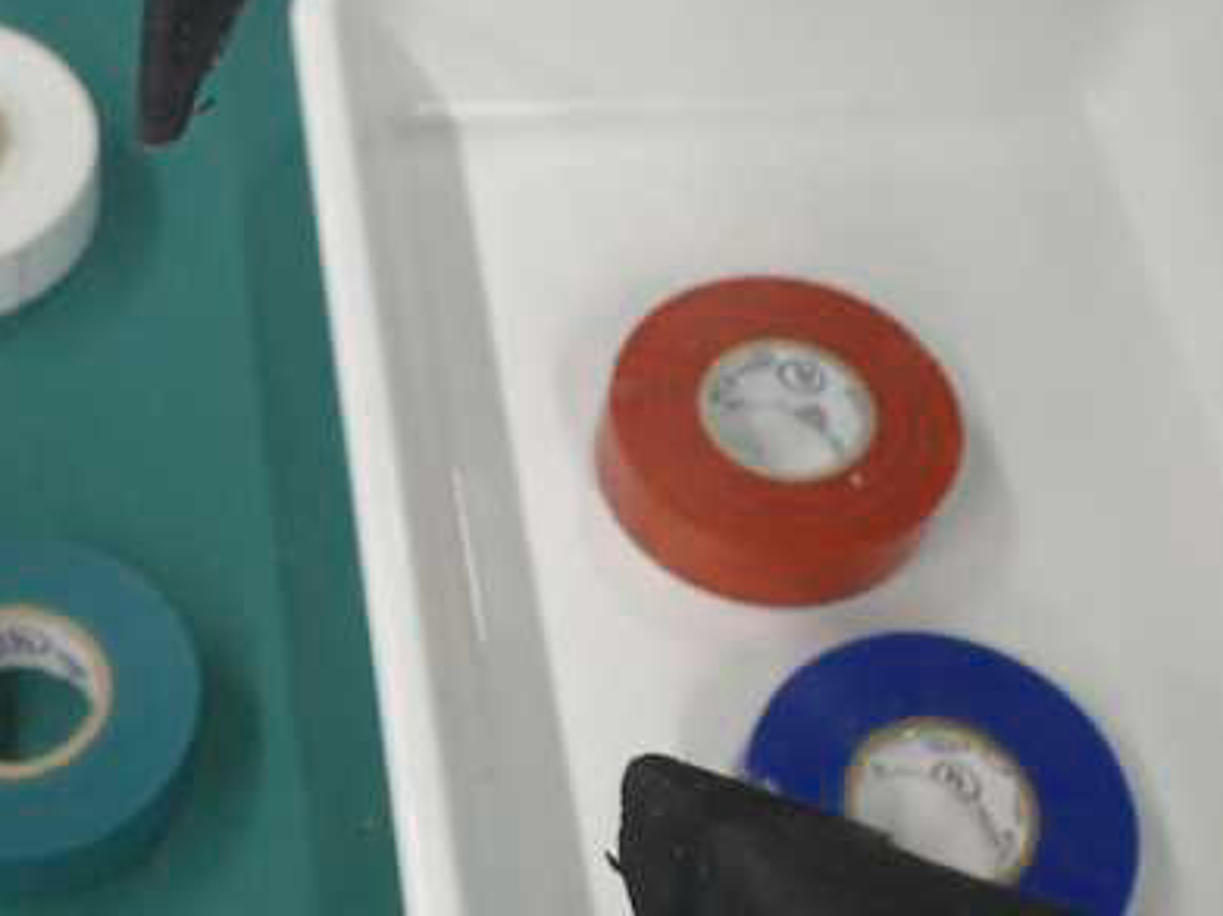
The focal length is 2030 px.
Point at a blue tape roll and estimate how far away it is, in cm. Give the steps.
Location: (886, 717)
Opposite edges: (787, 683), (1136, 823)
Size in pixels = √((1136 − 787)² + (823 − 683)²) = 376 px
Real size ≈ 6.8 cm
Distance from the camera = focal length × real size / size in pixels = 2030 × 6.8 / 376 = 36.7 cm
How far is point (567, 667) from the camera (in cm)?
40.2
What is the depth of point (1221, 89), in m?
0.45
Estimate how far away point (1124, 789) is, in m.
0.38
